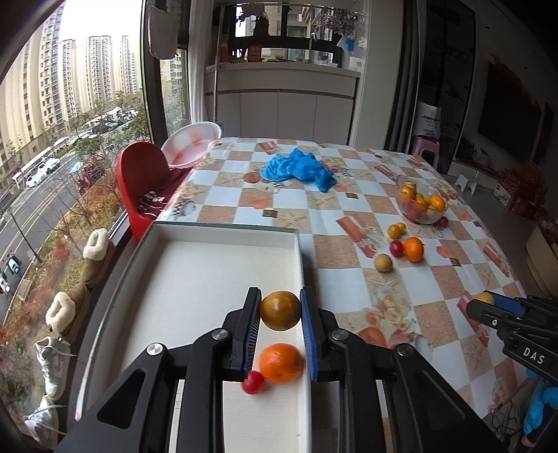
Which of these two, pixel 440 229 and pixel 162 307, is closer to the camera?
pixel 162 307

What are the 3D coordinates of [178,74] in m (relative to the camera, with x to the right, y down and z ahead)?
(-0.818, -1.307, 1.194)

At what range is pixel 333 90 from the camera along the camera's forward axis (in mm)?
1280

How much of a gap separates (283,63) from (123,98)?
1212 millimetres

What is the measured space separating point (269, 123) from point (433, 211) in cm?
148.4

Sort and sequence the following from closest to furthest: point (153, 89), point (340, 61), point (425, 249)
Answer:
point (425, 249) → point (153, 89) → point (340, 61)

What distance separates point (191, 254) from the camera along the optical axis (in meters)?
0.276

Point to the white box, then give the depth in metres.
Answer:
[209, 278], 0.251 metres

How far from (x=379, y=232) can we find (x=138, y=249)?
0.366 metres

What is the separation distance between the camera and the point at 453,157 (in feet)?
5.600

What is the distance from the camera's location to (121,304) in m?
0.190

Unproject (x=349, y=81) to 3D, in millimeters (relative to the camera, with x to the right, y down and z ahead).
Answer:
(502, -1152, 1219)

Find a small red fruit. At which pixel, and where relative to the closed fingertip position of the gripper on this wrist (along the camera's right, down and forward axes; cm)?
[253, 381], offset (-2.3, 8.8, 2.2)

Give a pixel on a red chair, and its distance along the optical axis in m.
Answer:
(140,180), 0.758 m

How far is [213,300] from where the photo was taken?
23.0 cm

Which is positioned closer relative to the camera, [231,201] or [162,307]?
[162,307]

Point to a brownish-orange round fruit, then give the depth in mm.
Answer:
[279,309], 105 mm

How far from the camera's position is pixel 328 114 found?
4.661 ft

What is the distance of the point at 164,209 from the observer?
1.142ft

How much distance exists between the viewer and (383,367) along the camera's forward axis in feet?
0.202

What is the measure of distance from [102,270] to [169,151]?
0.805 metres
